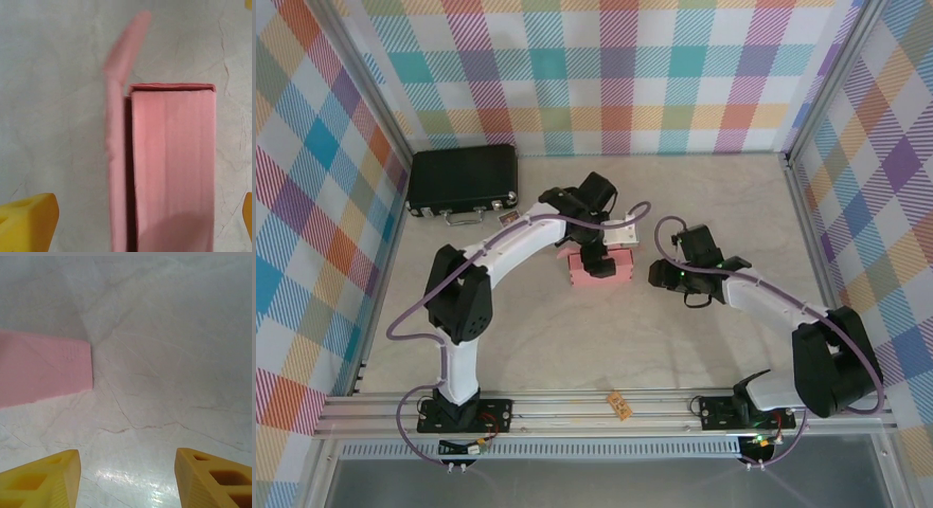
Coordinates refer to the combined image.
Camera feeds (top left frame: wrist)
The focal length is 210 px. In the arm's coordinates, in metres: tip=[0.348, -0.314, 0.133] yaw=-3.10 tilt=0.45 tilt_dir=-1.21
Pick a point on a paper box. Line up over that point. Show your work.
Paper box: pixel (172, 168)
Spot straight below the gripper: (149, 204)
Gap right in the picture ~ 0.011 m
Gap up in the picture ~ 0.017 m
Picture right, in the arm's axes = (cos(yaw), sin(yaw)) = (cos(-3.10), sin(-3.10)) = (-0.999, -0.042)
Picture up, in the arm's axes = (-sin(yaw), cos(yaw)) = (0.042, -0.999)
Move = gap right * picture right + gap up * picture up = 0.011 * (-0.999, -0.042) + 0.017 * (0.042, -0.999) = (-0.010, -0.017) m
New position = tip + move = (0.348, -0.314) + (-0.010, -0.017) = (0.338, -0.331) m
Length of the move = sqrt((-0.010)**2 + (-0.017)**2) = 0.01972 m
Lined up to begin with (within 0.02 m)? 0.01972 < 0.02, so yes
